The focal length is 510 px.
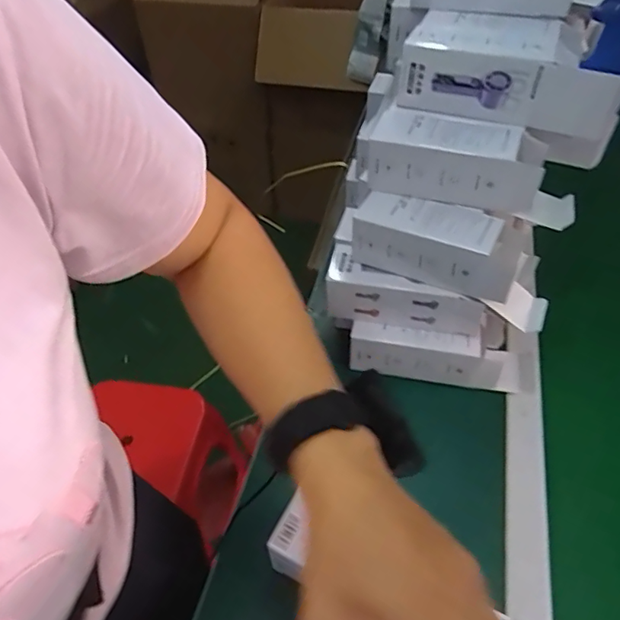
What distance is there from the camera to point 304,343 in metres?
0.34

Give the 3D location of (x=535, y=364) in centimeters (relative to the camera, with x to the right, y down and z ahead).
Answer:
(30.7, 7.5, 70.4)

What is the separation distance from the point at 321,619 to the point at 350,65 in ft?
5.04

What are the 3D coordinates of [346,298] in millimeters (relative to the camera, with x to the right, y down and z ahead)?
(47, -14, 653)

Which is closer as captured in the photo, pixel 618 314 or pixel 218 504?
pixel 618 314

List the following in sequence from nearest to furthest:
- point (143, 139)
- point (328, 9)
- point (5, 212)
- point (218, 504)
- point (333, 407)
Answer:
point (5, 212) < point (143, 139) < point (333, 407) < point (218, 504) < point (328, 9)

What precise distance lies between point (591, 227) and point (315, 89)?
2.955 feet

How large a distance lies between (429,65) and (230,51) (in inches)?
49.52

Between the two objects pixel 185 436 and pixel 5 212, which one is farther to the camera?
pixel 185 436

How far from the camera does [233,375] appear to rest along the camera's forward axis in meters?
0.35

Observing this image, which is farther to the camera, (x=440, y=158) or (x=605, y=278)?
(x=605, y=278)

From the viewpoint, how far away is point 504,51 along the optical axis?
0.56 metres

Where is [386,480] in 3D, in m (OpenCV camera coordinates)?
(0.043, 0.096, 0.286)

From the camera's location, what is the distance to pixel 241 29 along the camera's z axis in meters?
1.59

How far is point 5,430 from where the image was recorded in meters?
0.18

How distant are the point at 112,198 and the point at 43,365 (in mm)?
94

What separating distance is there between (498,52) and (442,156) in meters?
0.13

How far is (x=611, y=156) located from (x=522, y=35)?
2.096ft

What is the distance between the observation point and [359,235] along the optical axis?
24.40 inches

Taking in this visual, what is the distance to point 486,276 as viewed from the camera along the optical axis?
1.889ft

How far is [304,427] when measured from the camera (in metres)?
0.30

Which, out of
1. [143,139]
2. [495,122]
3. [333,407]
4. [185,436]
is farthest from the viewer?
[185,436]

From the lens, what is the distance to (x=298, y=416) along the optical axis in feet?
0.99
